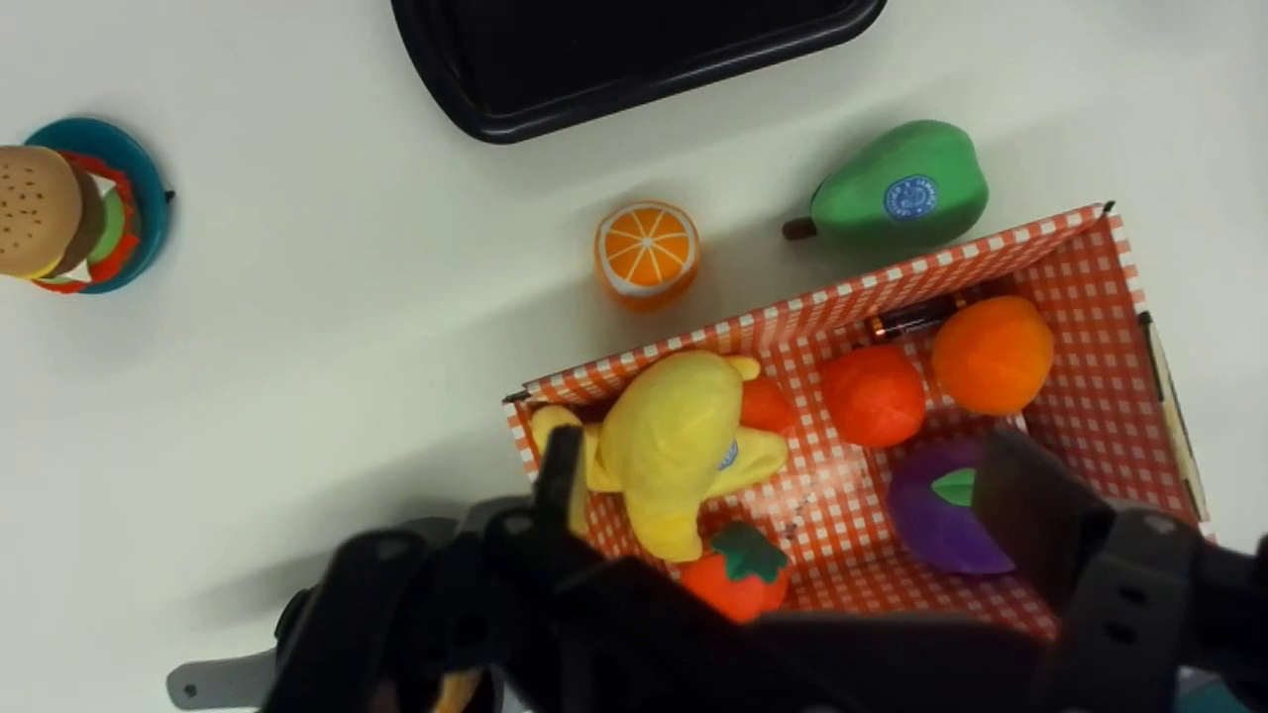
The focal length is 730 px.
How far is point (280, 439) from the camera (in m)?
0.426
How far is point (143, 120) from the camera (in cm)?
41.4
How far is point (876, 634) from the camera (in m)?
0.093
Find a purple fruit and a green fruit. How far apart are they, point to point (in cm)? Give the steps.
Purple fruit: at (920, 516), depth ≈ 34.7 cm
Green fruit: at (902, 192), depth ≈ 33.9 cm
Gap across the image ≈ 15.4 cm
Depth gap = 34.7 - 33.9 = 0.8 cm
Total distance = √(gap across the image² + depth gap²) = √(15.4² + 0.8²) = 15.4 cm
